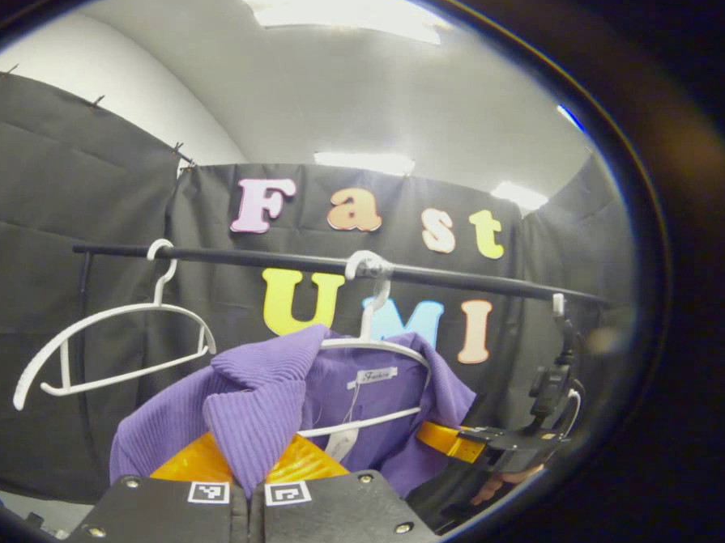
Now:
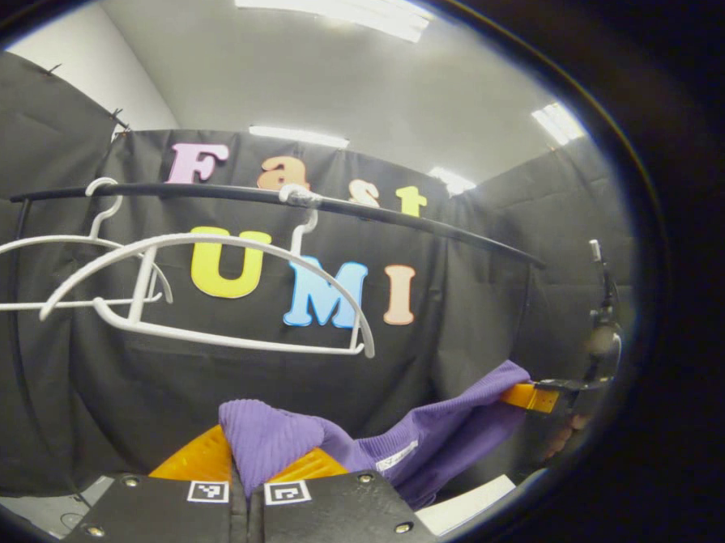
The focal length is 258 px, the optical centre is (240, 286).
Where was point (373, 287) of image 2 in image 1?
[448, 326]
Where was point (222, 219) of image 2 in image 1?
[295, 258]
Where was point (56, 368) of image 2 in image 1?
[122, 399]
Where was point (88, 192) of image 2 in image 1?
[150, 255]
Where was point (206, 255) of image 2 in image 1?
[278, 296]
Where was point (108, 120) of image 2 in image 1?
[170, 154]
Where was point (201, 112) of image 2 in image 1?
[262, 140]
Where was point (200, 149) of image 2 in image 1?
[266, 185]
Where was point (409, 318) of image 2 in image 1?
[484, 355]
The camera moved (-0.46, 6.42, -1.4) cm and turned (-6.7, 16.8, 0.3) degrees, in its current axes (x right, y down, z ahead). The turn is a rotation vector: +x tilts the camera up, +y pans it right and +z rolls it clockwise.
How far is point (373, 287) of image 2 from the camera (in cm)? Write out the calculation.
Same point in image 1: (448, 326)
Lens distortion: too large to triangulate
Estimated depth ≈ 88.2 cm
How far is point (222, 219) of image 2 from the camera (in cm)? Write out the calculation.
Same point in image 1: (295, 258)
Lens distortion: too large to triangulate
Estimated depth ≈ 100.1 cm
